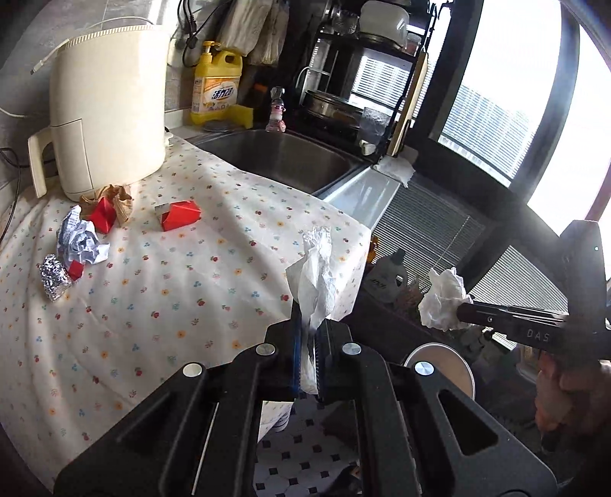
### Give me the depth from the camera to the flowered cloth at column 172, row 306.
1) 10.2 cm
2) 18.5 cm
2) 18.5 cm

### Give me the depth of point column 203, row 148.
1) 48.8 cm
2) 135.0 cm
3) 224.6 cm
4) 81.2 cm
1) 48.8 cm

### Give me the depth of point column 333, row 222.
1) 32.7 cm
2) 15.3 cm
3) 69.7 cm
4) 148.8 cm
1) 32.7 cm

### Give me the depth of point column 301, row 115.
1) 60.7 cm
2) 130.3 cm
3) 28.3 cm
1) 60.7 cm

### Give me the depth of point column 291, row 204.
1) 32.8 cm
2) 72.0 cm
1) 32.8 cm

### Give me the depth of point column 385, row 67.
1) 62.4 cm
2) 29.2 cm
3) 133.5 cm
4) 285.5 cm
1) 62.4 cm

